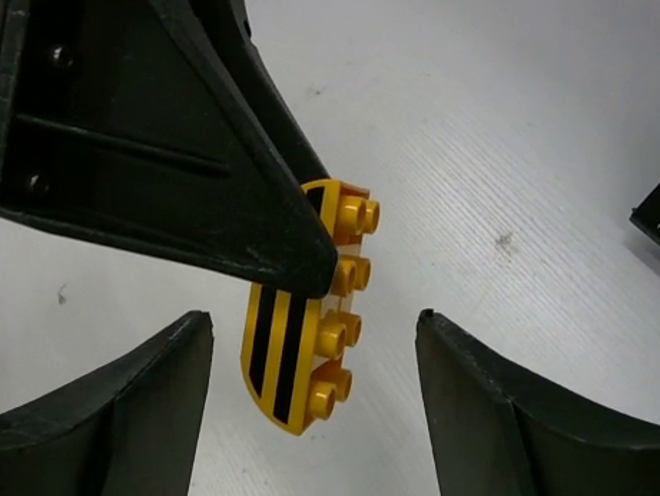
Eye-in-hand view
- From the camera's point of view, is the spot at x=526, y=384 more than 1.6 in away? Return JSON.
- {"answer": true}
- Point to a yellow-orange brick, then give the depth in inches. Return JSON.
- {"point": [295, 369], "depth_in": 5.5}
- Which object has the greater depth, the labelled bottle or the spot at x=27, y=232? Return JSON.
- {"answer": null}
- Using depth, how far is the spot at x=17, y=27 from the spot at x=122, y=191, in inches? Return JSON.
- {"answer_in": 1.6}
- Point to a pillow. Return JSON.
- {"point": null}
